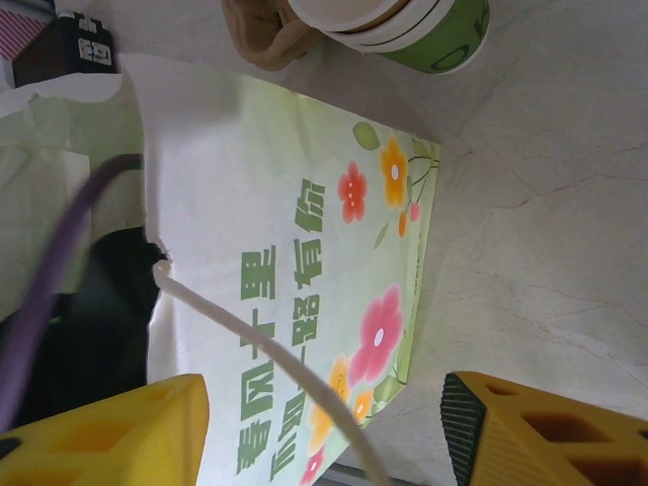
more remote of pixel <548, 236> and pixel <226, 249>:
Pixel <548, 236>.
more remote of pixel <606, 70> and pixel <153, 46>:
Pixel <153, 46>.
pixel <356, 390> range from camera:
24.1 cm.
